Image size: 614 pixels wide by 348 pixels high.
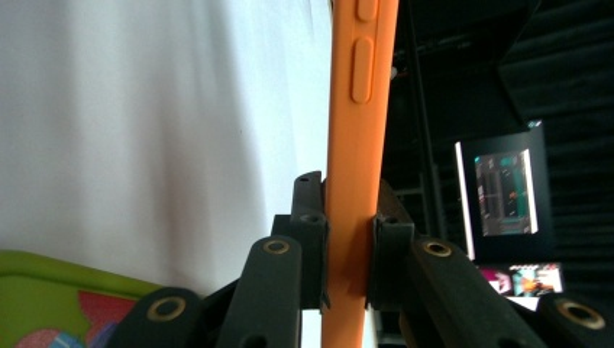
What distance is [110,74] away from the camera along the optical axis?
0.397 feet

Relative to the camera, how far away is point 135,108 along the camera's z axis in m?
0.130

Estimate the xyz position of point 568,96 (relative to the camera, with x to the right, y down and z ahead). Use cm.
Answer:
(164.2, -48.5, 195.9)

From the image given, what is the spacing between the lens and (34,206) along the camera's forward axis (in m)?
0.093

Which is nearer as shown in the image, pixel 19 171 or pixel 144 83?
pixel 19 171

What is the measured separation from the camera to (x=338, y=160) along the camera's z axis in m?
0.074

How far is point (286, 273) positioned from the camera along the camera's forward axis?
6.0 cm

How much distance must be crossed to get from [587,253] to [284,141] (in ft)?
8.621

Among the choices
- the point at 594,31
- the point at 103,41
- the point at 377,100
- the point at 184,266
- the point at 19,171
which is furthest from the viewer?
the point at 594,31

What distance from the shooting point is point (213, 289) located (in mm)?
160

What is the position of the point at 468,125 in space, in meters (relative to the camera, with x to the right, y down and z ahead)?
(0.821, -0.246, 1.591)

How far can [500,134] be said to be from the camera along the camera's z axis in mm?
1549

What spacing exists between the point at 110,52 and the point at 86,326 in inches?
3.85

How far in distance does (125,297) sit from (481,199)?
1823mm

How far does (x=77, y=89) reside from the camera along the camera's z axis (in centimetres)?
10.9

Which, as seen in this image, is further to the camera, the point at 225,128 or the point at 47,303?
the point at 225,128

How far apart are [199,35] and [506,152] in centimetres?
175.5

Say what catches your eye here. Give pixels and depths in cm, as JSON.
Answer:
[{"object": "green case", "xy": [49, 305], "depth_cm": 8.4}]
